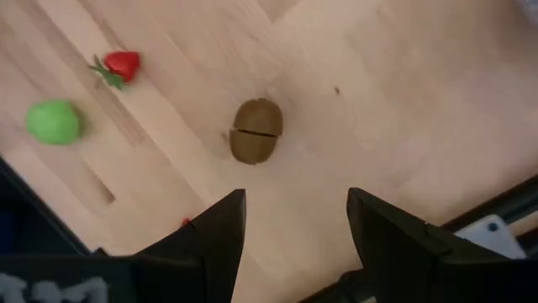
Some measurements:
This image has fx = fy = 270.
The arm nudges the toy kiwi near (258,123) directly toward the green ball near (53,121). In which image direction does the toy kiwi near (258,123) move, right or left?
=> Left.
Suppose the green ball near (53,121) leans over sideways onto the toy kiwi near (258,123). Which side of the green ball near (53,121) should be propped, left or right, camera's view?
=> Right.
